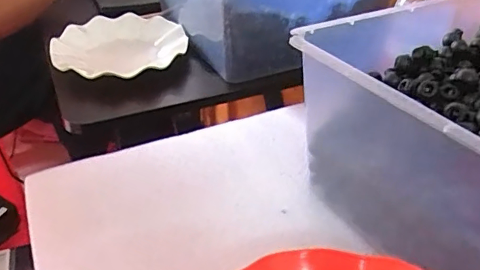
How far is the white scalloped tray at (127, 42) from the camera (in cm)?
67.5
